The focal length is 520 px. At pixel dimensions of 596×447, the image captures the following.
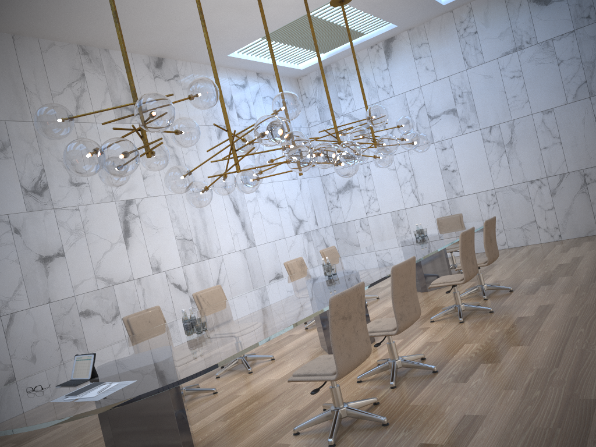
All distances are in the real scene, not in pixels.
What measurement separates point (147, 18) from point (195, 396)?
5.50 meters

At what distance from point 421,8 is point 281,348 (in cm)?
717

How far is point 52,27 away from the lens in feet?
23.8

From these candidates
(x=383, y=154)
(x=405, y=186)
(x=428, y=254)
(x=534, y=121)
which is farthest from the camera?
(x=405, y=186)

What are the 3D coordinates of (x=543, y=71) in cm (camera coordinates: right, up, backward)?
(463, 286, -975)

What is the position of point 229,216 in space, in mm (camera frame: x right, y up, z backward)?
(-1333, 129, -9973)

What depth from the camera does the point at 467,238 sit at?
5.89m

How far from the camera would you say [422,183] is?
11.4 m

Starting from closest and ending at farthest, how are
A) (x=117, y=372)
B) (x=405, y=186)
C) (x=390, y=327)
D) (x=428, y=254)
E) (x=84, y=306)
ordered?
(x=117, y=372)
(x=390, y=327)
(x=428, y=254)
(x=84, y=306)
(x=405, y=186)

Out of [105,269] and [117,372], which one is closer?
[117,372]

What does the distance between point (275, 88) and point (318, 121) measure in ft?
4.56

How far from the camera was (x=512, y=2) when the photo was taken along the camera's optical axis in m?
9.88

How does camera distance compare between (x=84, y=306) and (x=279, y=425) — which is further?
(x=84, y=306)

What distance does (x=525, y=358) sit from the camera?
427cm

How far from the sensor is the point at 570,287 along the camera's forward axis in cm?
621

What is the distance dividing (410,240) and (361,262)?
1.82m

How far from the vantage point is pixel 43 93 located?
740 cm

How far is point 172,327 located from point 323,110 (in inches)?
343

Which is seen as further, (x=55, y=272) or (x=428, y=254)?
(x=55, y=272)

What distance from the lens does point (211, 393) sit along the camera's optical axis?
5.41 metres

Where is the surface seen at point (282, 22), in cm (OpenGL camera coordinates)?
(-27, 353, -908)

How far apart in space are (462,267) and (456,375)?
183cm

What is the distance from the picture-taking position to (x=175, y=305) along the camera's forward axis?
8.55 metres
